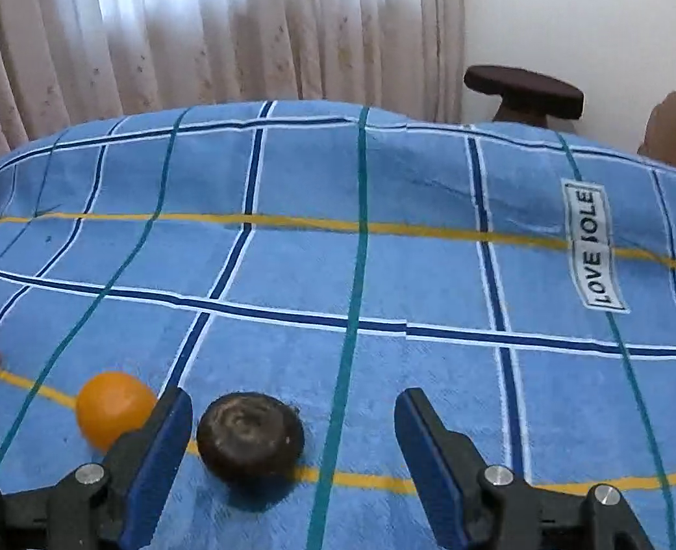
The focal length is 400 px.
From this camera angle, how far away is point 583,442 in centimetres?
13.8

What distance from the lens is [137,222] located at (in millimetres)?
275

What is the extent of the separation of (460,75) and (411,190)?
2.24 metres

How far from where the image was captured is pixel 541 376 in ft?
0.55

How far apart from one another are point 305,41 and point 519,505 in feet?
4.78

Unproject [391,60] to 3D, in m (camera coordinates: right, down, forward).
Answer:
(0.276, -1.016, 1.691)

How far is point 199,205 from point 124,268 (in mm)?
73

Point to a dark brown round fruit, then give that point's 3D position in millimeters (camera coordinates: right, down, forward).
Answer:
[250,441], at (-29, 57, 127)

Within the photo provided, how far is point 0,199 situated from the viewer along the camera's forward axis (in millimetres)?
334

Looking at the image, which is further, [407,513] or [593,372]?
[593,372]

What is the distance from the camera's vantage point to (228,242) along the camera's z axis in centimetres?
25.2

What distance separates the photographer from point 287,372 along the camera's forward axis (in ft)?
0.57

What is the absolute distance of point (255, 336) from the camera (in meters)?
0.19

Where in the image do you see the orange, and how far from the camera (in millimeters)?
(113, 416), 126 millimeters

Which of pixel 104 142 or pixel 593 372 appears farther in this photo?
pixel 104 142

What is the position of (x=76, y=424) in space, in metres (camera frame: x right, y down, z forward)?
(-0.120, 0.069, 0.146)

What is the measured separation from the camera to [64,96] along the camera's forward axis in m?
0.76

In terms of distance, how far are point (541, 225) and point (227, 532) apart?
0.24 meters

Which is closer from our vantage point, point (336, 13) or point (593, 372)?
point (593, 372)
